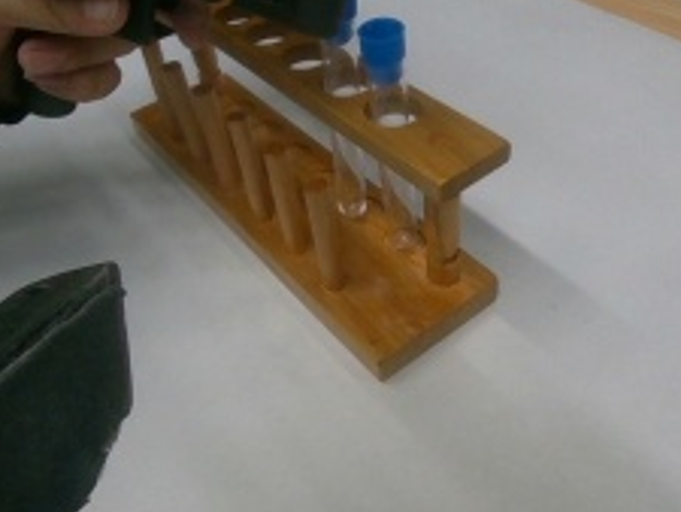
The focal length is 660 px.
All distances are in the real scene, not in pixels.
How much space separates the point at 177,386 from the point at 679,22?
45.9cm

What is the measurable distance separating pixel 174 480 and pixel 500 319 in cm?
14.8

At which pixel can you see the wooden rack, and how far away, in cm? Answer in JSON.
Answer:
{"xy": [325, 207], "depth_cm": 25.4}

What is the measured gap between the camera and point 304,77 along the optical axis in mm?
280

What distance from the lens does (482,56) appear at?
445 millimetres

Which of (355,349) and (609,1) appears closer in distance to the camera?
(355,349)

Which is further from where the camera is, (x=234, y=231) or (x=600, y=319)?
(x=234, y=231)

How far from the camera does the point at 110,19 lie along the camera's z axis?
0.24 m

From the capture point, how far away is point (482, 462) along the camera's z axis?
0.786 ft

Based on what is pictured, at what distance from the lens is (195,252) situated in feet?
1.10

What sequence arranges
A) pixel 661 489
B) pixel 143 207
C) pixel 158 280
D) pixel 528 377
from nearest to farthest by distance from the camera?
pixel 661 489 < pixel 528 377 < pixel 158 280 < pixel 143 207

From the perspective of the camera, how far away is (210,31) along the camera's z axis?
319 mm

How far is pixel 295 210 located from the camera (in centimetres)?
28.8

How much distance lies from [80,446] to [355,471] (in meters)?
0.18

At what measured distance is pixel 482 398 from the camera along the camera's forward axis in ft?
0.85

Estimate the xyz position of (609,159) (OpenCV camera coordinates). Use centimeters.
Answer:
(14.9, -5.4, 35.4)

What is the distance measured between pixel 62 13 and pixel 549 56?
31.5 centimetres

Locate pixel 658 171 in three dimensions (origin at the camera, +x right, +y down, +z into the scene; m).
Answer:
(0.171, -0.046, 0.343)
